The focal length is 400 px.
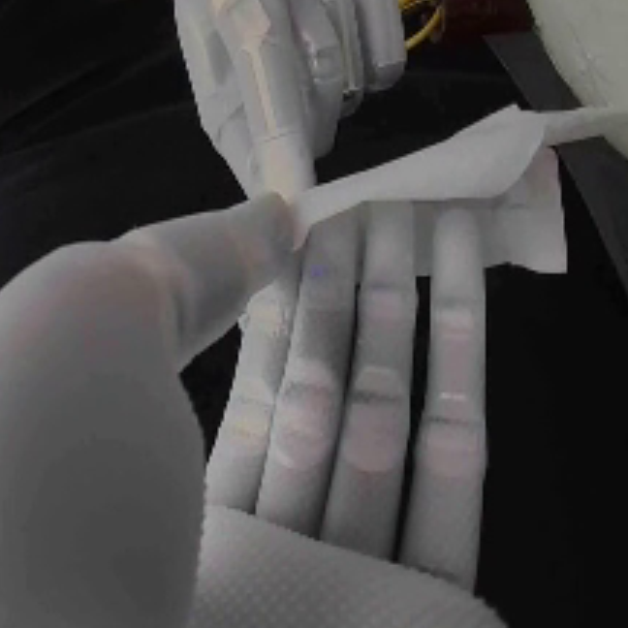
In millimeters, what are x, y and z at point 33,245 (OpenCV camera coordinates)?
(-766, -164, 901)

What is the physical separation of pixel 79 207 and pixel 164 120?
1.006 feet

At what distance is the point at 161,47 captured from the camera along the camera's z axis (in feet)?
3.462

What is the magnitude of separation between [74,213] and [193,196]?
1.229ft

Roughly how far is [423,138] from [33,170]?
3.884 feet

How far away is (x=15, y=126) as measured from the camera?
112.9 centimetres

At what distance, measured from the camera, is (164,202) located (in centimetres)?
85.9

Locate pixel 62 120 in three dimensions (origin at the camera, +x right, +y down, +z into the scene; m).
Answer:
(-0.817, -0.552, 1.095)

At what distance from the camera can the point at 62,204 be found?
0.941 metres

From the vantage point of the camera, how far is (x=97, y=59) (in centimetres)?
103.5

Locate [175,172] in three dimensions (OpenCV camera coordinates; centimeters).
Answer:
(-32.0, -27.7, 89.2)

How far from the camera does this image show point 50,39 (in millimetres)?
950

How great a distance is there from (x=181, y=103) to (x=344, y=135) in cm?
48.9

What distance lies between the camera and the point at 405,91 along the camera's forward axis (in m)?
0.861

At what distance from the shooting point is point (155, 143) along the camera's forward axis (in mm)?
954

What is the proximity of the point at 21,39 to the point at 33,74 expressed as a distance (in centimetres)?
11.4

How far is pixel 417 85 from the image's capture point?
0.865 meters
